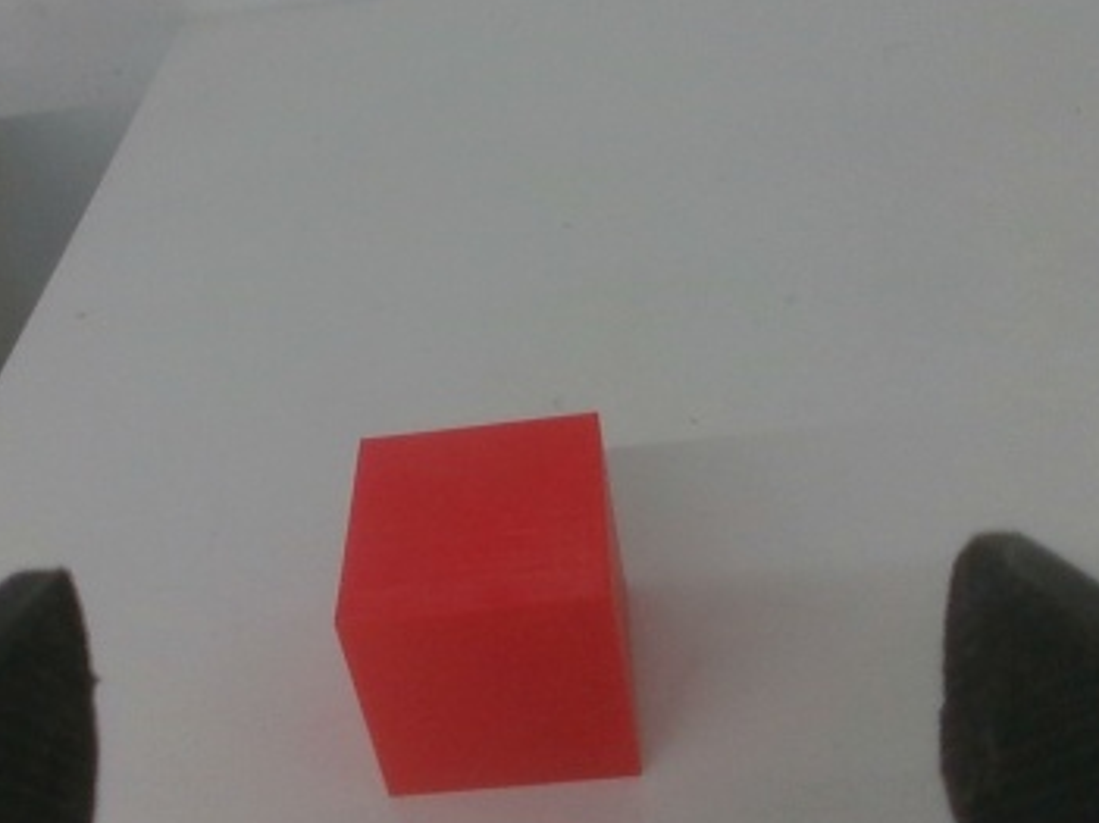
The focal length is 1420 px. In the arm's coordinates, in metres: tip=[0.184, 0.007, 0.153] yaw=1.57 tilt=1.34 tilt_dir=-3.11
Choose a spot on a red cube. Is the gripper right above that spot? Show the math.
Red cube: pixel (486, 596)
Spot straight below the gripper: below the image
Offset right in the image: about -0.016 m
Offset up in the image: about 0.096 m
Image right, in the arm's axes = (cos(yaw), sin(yaw)) = (cos(1.57), sin(1.57)) = (0.001, 1.000)
Image up, in the arm's axes = (-sin(yaw), cos(yaw)) = (-1.000, 0.001)
Move = offset right * image right + offset up * image up = -0.016 * (0.001, 1.000) + 0.096 * (-1.000, 0.001) = (-0.096, -0.016) m
Goal = tip + move = (0.184, 0.007) + (-0.096, -0.016) = (0.088, -0.009) m
Distance to move = sqrt((-0.096)^2 + (-0.016)^2) = 0.097 m
Lined up (within 0.02 m)? 0.097 >= 0.02, so no
